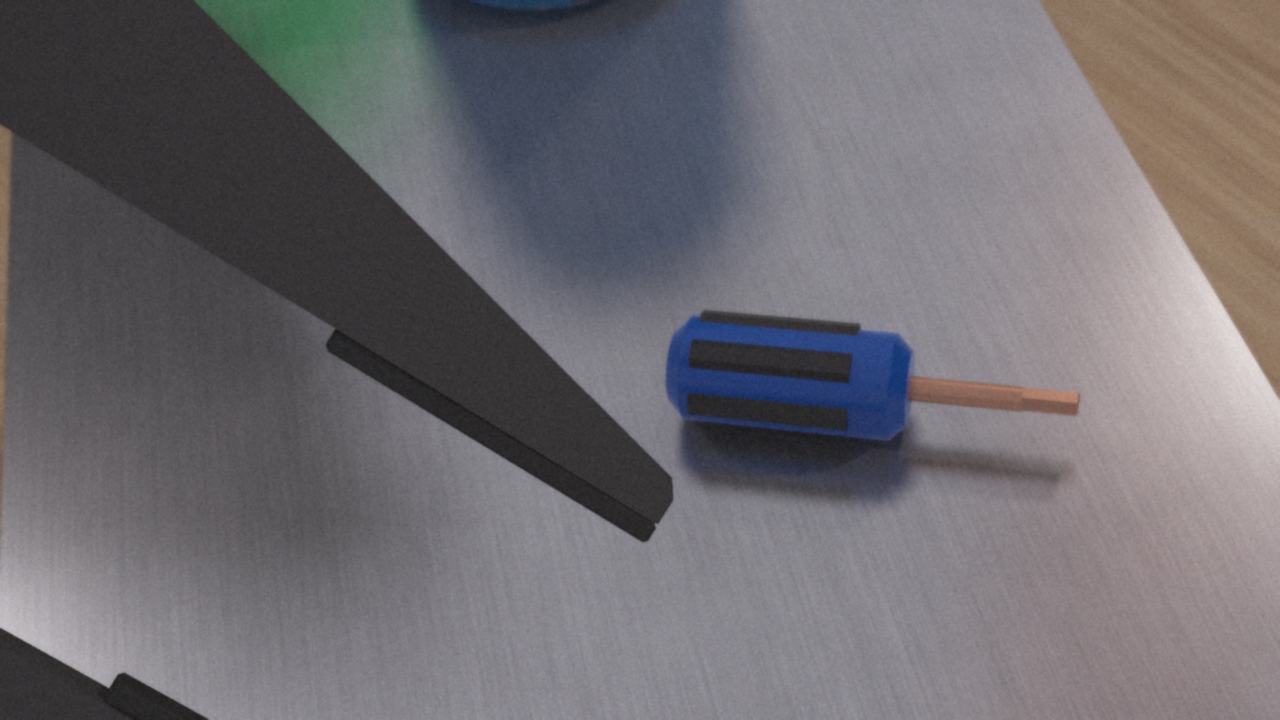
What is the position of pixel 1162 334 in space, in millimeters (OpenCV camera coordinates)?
(100, -5, 329)

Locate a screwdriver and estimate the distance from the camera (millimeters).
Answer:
(817, 379), 310 millimeters

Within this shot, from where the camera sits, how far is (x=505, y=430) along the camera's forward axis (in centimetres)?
17.8

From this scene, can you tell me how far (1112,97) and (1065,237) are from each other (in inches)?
1.70

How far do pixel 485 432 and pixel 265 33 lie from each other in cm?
27.2

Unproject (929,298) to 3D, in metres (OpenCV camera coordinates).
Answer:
(0.058, -0.012, 0.343)

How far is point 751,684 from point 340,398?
0.11 metres

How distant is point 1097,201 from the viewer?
353mm

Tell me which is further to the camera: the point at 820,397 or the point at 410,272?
the point at 820,397

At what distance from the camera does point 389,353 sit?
0.18 meters

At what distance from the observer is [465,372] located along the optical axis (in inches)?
6.97

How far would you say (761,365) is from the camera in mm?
311

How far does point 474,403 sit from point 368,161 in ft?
0.73

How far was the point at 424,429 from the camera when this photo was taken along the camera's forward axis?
0.34 m

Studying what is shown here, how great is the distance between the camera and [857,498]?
1.034 ft

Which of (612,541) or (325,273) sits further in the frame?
(612,541)

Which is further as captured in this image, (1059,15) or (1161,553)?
(1059,15)

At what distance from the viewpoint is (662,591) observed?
30.8 centimetres
